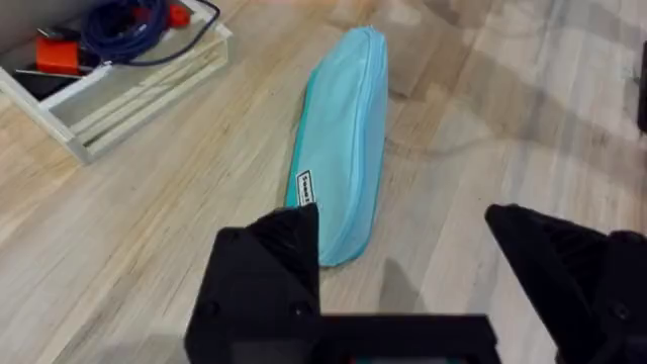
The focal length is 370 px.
Which is closest to the camera between the spot at pixel (191, 141) and the spot at pixel (354, 249)? Answer: The spot at pixel (354, 249)
Is the spot at pixel (151, 26) out past 67 centimeters from the camera? True or false? Answer: False
Based on this photo, what's the distance between the spot at pixel (143, 179) and the spot at pixel (581, 137)? Answer: 51.0 centimeters
The spot at pixel (548, 339) is how far from the camera? Answer: 34.3 centimeters
Determine whether the spot at pixel (581, 137) is positioned farther from the camera than the spot at pixel (143, 179). True or false? Answer: True
